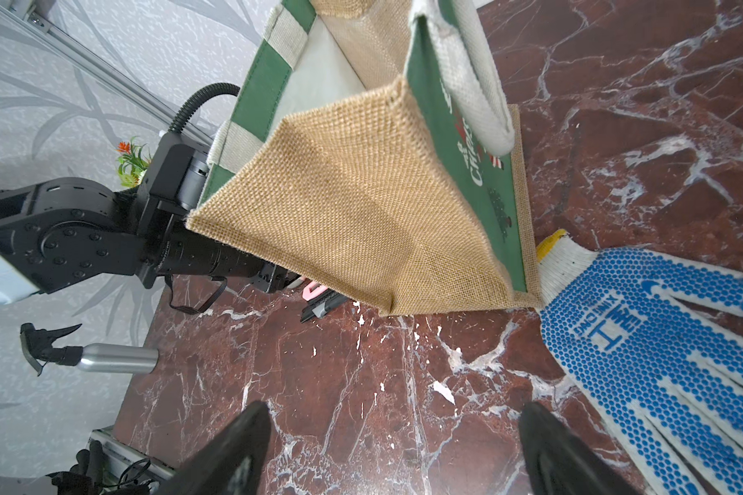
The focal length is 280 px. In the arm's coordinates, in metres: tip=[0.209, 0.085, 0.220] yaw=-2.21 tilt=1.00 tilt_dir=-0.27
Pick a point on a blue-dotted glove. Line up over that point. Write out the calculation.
Blue-dotted glove: at (652, 347)
Going straight down, the gripper lands at: (505, 401)
Error right in the image ≈ 0.119 m
Error up in the image ≈ 0.038 m
Image right, in the arm's axes = (cos(yaw), sin(yaw)) = (cos(-2.21), sin(-2.21)) = (-0.597, -0.803)
Image up, in the arm's axes = (-sin(yaw), cos(yaw)) = (0.803, -0.597)
Move = error right × image right + error up × image up = 0.119 × (-0.597, -0.803) + 0.038 × (0.803, -0.597) = (-0.041, -0.118) m
Target = tip + move = (0.209, 0.085) + (-0.041, -0.118) = (0.168, -0.033) m
Length of the move = √((-0.041)² + (-0.118)²) = 0.125 m
Already lined up (within 0.02 m)? 0.125 ≥ 0.02, so no
